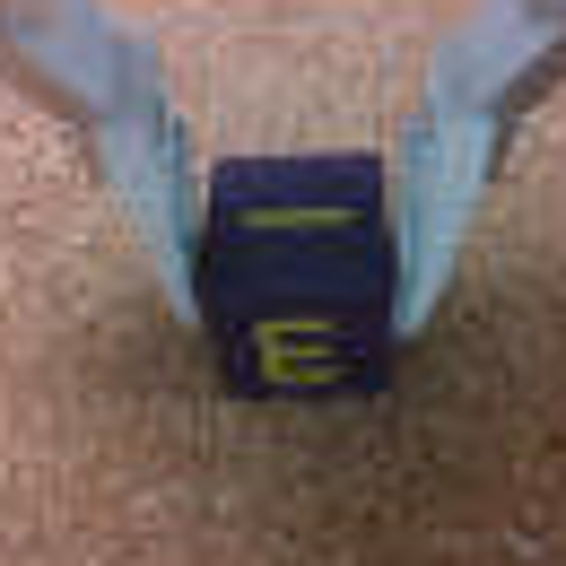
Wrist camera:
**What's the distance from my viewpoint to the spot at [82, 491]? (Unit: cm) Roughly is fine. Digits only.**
19

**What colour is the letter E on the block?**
The letter E is yellow.

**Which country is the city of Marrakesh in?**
Marrakesh is in Morocco.

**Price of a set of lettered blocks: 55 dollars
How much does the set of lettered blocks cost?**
The set of lettered blocks costs 55 dollars.

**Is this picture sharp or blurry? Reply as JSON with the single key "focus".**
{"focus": "blurry"}

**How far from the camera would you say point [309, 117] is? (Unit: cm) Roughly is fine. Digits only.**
24

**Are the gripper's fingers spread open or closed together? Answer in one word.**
Open

